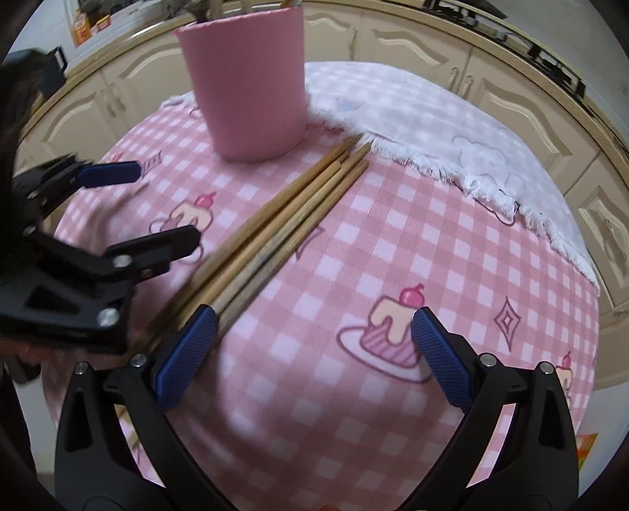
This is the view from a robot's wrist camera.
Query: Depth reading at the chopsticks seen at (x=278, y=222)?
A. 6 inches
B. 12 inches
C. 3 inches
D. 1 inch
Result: A
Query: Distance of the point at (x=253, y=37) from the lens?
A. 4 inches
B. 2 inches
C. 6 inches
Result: A
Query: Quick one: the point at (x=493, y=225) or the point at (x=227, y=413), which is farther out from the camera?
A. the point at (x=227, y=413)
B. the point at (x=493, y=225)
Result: B
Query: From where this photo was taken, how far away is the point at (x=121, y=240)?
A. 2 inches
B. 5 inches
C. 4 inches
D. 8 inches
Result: B
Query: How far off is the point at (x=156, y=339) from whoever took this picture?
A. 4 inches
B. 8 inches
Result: A
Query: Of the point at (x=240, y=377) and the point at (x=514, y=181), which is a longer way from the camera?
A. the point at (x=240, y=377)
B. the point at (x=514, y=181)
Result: B
